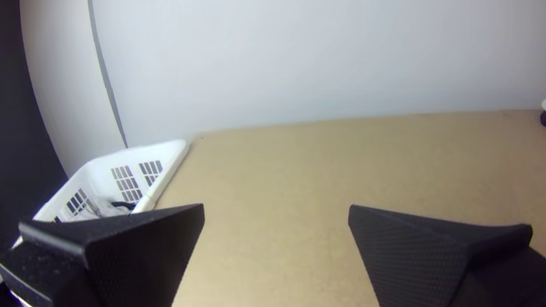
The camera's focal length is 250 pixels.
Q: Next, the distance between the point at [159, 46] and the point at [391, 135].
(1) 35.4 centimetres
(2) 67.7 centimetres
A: 2
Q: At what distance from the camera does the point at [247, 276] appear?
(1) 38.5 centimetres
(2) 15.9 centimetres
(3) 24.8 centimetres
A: 3
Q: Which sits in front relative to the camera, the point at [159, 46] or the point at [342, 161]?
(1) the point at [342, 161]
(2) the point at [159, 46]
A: 1
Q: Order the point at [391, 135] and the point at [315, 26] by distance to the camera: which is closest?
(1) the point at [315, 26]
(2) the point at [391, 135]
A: 2
